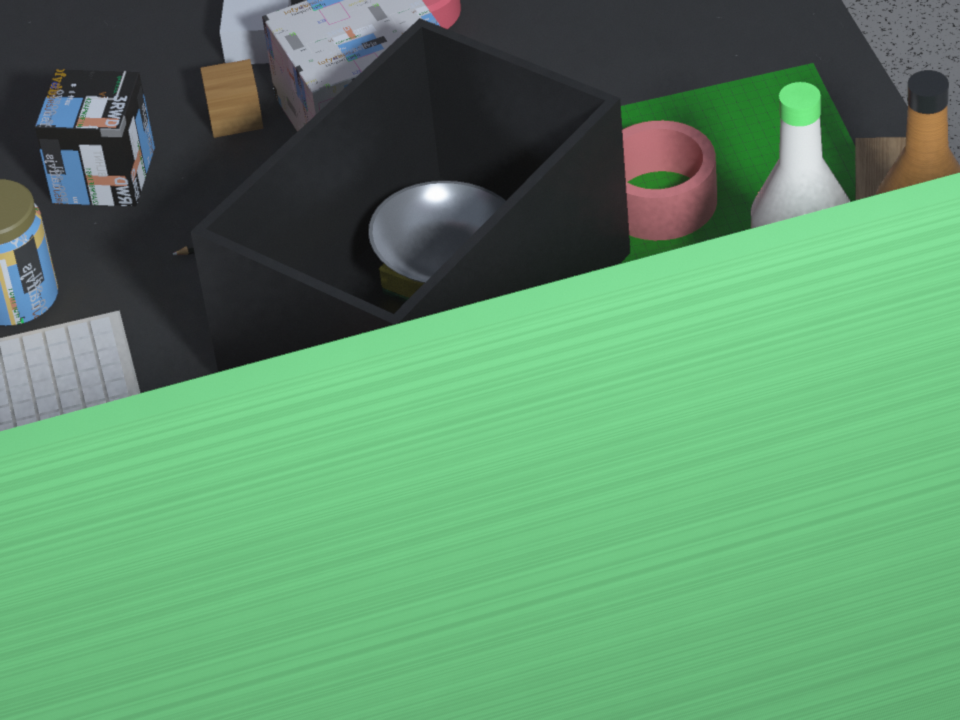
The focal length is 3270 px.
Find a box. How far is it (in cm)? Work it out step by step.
Pixel: (95, 137)
Edge pixels: (92, 204), (97, 71)
Size in the image = sqrt((97 - 92)**2 + (204 - 71)**2) = 133 px
Physical size ~ 11.4 cm
Depth = focal length * physical size / size in the image = 3270 * 11.4 / 133 = 280.3 cm
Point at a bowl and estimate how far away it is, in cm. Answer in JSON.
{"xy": [428, 225], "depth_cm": 270.7}
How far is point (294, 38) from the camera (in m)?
2.81
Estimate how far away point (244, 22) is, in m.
2.92
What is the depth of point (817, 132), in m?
2.40
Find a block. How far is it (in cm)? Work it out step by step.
Pixel: (232, 98)
Edge pixels: (225, 63), (238, 132)
Size in the image = sqrt((238 - 225)**2 + (132 - 63)**2) = 70 px
Physical size ~ 6.1 cm
Depth = focal length * physical size / size in the image = 3270 * 6.1 / 70 = 285.0 cm
